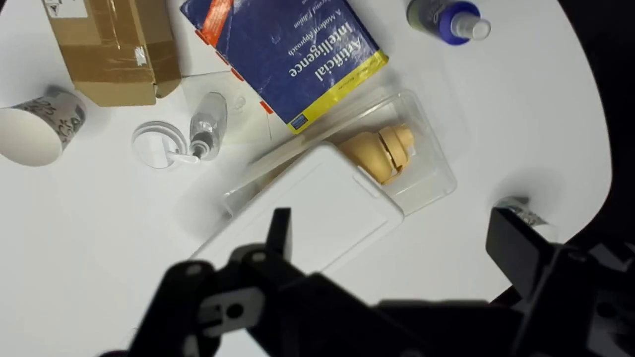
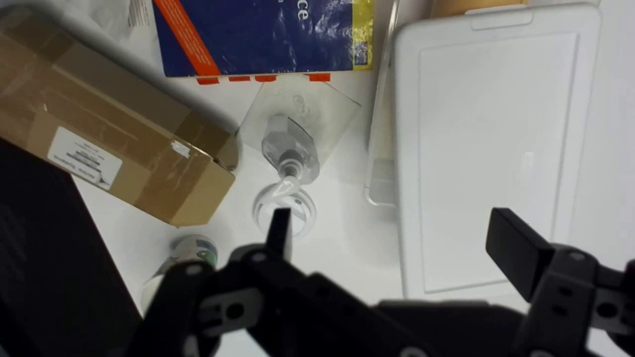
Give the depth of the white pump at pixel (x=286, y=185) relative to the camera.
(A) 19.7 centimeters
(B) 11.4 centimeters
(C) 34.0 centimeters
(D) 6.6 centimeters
C
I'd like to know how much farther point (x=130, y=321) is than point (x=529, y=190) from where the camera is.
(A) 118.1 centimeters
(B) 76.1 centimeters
A
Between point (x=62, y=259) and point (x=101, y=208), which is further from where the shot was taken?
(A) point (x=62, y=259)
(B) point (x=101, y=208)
A
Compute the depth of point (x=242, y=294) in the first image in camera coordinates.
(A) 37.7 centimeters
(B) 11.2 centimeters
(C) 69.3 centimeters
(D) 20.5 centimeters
B
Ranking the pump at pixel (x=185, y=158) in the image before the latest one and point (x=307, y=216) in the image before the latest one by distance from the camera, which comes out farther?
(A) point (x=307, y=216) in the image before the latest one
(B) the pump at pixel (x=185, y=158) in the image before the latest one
A
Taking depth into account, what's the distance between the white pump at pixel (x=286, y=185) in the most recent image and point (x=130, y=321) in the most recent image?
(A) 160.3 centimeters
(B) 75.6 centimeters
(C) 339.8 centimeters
A
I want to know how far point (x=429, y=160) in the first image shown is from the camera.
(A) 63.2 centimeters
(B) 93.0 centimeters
A
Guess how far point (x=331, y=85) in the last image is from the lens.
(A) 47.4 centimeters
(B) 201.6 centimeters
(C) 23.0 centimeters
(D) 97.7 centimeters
A
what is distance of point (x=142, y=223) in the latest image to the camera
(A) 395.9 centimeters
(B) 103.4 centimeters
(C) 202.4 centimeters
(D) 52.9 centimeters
D
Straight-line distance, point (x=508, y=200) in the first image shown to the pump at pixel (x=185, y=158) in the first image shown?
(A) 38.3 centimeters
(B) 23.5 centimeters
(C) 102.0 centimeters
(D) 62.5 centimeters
D
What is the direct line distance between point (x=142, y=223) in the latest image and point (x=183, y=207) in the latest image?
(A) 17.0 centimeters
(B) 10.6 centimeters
B
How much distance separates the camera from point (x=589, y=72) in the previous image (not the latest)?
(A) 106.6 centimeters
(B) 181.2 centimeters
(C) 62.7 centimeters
C
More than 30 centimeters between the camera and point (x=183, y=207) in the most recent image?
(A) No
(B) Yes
B
